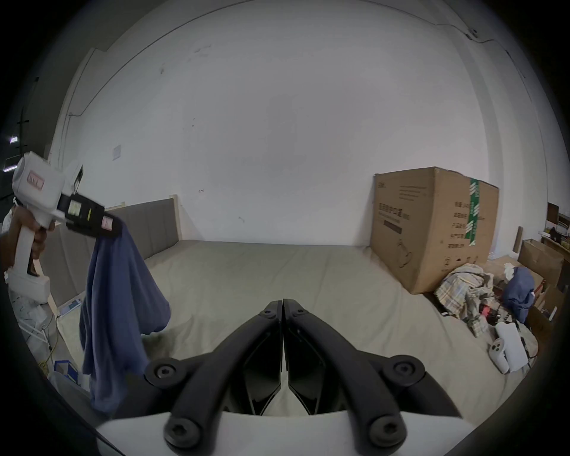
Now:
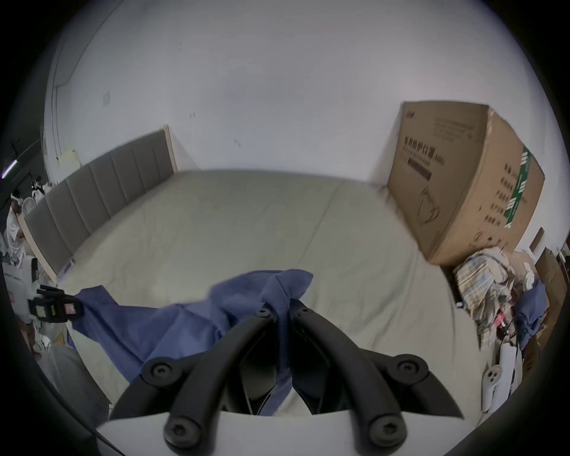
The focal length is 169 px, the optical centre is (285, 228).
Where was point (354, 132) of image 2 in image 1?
[338, 206]
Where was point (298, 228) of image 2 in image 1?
[306, 287]
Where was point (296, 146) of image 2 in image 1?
[292, 221]
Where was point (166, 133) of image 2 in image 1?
[175, 202]
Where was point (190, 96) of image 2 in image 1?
[199, 171]
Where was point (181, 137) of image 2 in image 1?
[188, 208]
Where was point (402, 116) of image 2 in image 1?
[375, 186]
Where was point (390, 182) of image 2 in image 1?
[372, 242]
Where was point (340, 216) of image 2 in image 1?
[336, 274]
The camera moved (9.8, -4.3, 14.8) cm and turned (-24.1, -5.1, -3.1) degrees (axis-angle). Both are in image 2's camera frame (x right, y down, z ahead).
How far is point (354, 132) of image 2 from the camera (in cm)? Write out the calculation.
In image 1: (338, 206)
Lens distortion: too large to triangulate
Depth ≈ 75.3 cm
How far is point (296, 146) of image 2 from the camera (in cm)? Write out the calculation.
In image 1: (292, 221)
Lens distortion: too large to triangulate
Depth ≈ 87.6 cm
